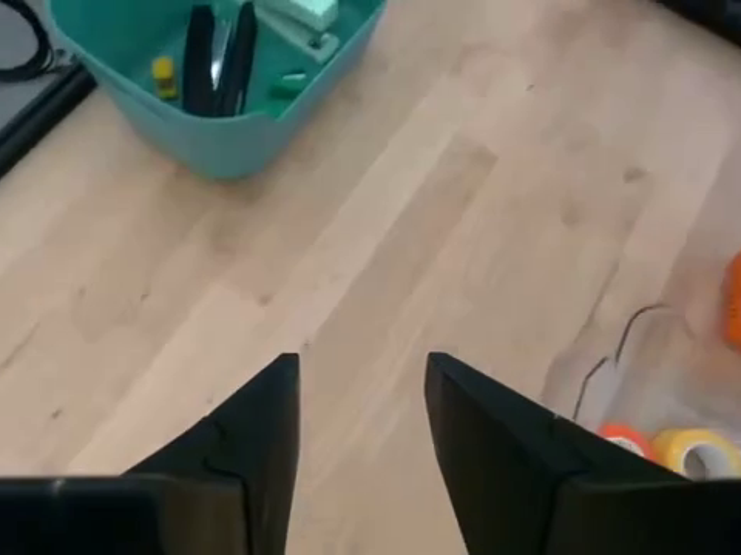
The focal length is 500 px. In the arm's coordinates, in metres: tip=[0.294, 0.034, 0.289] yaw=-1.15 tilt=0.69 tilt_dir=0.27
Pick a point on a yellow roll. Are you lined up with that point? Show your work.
Yellow roll: at (683, 444)
Going straight down, the gripper lands at: (279, 431)
Gap right in the image ≈ 0.308 m
Gap up in the image ≈ -0.011 m
Image right, in the arm's axes = (cos(yaw), sin(yaw)) = (cos(-1.15), sin(-1.15)) = (0.408, -0.913)
Image up, in the arm's axes = (-sin(yaw), cos(yaw)) = (0.913, 0.408)
Move = gap right × image right + gap up × image up = 0.308 × (0.408, -0.913) + (-0.011) × (0.913, 0.408) = (0.116, -0.286) m
Target = tip + move = (0.294, 0.034) + (0.116, -0.286) = (0.410, -0.252) m
Length of the move = √(0.116² + (-0.286)²) = 0.309 m
Lined up (within 0.02 m)? 0.309 ≥ 0.02, so no
